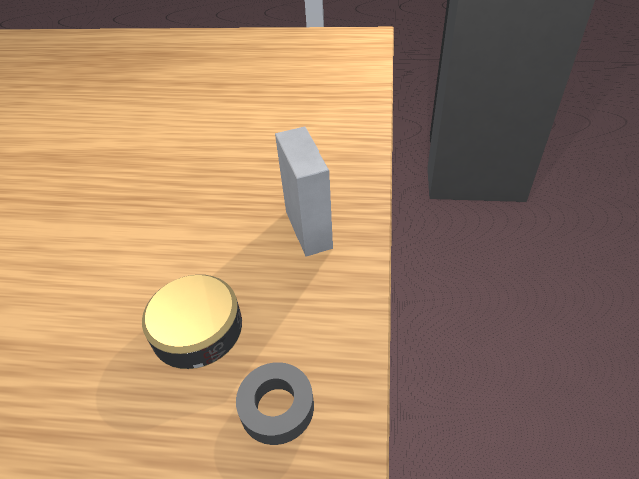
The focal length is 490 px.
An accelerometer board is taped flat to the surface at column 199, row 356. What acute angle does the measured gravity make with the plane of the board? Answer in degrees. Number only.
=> 0
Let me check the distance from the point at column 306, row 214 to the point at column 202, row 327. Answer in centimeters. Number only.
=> 14.3
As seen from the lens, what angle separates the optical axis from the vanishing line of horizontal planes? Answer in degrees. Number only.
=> 46
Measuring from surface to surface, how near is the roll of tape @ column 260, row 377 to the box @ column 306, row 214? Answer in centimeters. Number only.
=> 13.5
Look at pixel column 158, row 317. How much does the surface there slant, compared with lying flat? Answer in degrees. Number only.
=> 0
